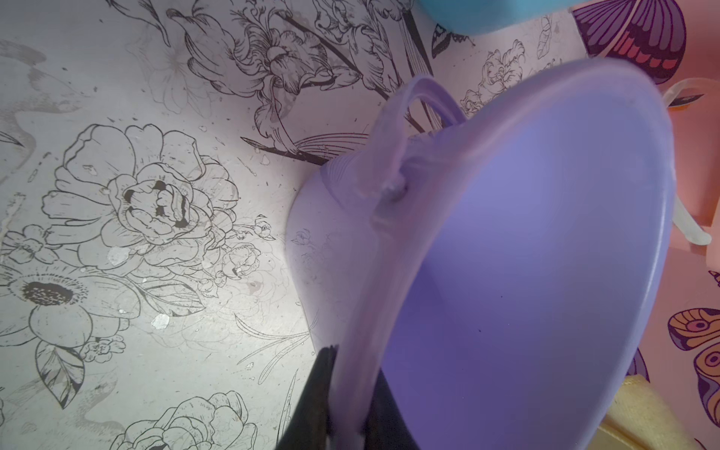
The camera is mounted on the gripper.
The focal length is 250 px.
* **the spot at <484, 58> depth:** 30.1 cm
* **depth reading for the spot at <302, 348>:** 26.3 cm
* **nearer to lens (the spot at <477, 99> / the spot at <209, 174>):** The spot at <209, 174>
